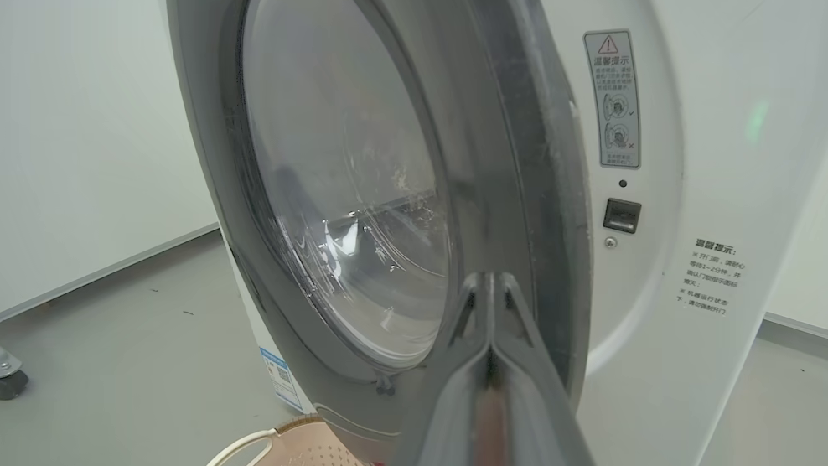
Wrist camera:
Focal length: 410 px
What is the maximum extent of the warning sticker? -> 7.7 centimeters
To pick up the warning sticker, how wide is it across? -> 2.2 centimeters
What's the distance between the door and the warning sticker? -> 15.5 centimeters
